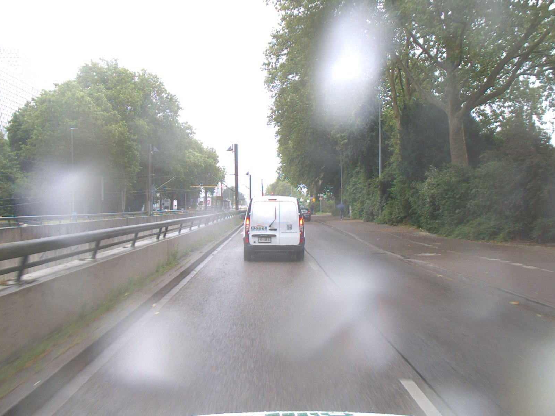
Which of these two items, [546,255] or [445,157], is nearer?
[546,255]

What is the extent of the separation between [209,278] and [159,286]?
2.39 meters

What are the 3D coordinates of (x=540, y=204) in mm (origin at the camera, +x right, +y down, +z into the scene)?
(9790, -133, 20808)

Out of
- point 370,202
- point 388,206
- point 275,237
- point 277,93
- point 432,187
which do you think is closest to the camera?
point 275,237

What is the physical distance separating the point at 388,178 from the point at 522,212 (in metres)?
21.5

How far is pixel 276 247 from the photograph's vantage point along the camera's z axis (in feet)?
49.3

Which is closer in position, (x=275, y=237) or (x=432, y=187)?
(x=275, y=237)

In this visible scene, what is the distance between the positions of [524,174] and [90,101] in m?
59.3

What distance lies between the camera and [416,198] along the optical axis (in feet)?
104

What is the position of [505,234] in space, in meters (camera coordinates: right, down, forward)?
(8.81, 0.98, 21.60)

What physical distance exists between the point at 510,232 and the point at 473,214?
3.53 metres

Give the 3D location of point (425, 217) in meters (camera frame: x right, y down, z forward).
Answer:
(8.42, 0.50, 31.75)

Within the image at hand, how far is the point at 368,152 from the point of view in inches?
1942

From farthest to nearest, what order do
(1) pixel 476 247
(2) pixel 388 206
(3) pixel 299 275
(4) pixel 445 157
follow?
(2) pixel 388 206 → (4) pixel 445 157 → (1) pixel 476 247 → (3) pixel 299 275

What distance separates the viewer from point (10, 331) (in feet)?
16.3

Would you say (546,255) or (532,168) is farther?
(532,168)

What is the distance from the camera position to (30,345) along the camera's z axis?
5254 millimetres

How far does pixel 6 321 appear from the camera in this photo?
15.5ft

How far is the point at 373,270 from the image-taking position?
1386 centimetres

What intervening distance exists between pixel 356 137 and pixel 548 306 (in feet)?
137

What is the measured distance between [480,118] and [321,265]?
2614 cm

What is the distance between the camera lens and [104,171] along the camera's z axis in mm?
77550

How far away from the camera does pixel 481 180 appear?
81.4ft
